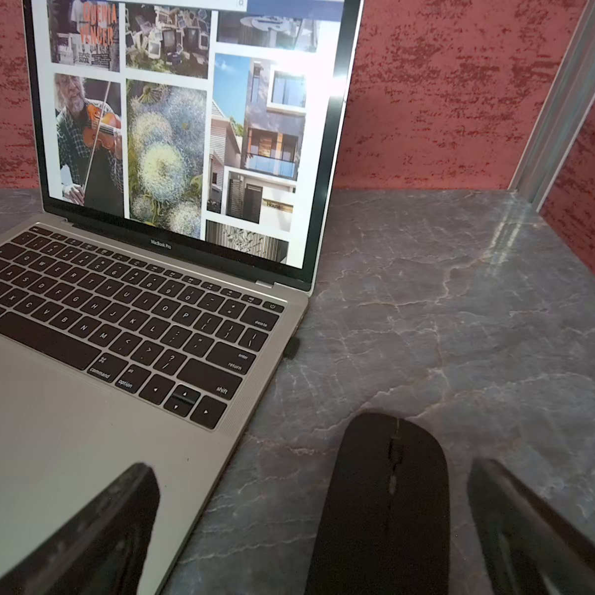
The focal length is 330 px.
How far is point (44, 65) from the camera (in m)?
0.300
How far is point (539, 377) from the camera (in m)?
0.232
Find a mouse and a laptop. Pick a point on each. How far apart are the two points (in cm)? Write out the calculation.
Mouse: pixel (382, 540), depth ~ 15.1 cm
Laptop: pixel (85, 352), depth ~ 23.1 cm
Gap across the image ~ 19.9 cm
Depth gap = 23.1 - 15.1 = 8.0 cm
Distance = sqrt(gap across the image**2 + depth gap**2) = sqrt(19.9**2 + 8.0**2) = 21.4 cm
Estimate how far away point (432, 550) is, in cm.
15.1
